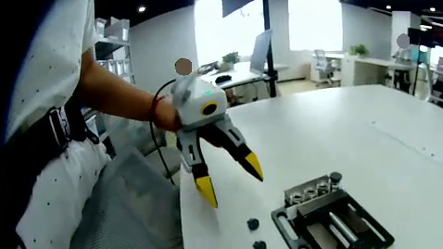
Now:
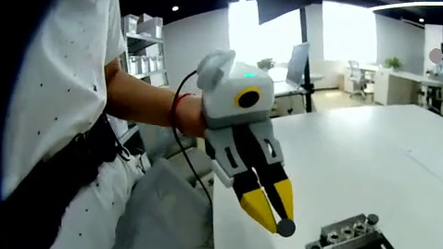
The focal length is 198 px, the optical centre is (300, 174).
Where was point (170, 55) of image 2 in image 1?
[136, 56]
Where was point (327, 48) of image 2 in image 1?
[293, 39]
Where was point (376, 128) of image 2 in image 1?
[340, 105]
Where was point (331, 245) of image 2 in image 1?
[294, 206]
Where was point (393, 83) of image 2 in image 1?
[359, 69]
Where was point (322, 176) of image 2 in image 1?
[286, 149]
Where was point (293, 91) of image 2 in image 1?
[256, 77]
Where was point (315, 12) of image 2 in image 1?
[281, 4]
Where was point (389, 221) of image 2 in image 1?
[356, 185]
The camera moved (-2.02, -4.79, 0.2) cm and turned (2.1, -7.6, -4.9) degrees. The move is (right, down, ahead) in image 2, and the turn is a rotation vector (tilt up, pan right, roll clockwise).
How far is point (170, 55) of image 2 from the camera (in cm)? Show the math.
In image 1: (136, 56)
Lens distortion: too large to triangulate
Depth ~ 293.3 cm
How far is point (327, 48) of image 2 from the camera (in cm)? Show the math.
In image 1: (293, 39)
Lens distortion: too large to triangulate
Depth ~ 375.1 cm
